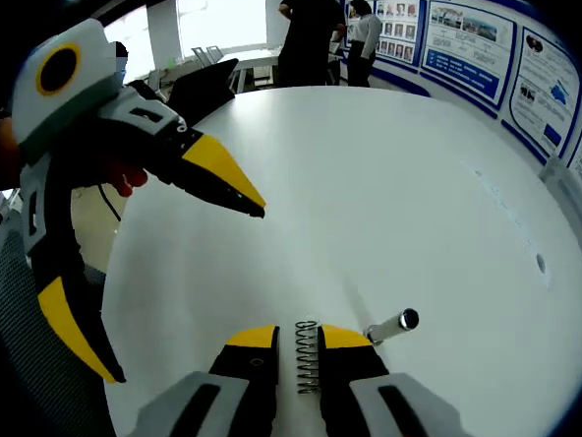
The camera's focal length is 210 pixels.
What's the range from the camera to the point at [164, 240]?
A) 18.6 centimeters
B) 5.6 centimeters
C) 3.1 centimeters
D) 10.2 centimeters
A
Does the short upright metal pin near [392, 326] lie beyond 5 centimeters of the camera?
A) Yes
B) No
A
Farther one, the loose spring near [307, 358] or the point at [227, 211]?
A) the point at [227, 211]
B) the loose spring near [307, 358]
A
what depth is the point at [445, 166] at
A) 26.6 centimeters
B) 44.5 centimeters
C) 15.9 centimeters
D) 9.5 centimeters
A
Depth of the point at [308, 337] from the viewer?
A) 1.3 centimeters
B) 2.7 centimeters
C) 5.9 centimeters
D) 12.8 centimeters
D
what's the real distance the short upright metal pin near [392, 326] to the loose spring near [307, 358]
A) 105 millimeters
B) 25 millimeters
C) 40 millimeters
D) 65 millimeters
D
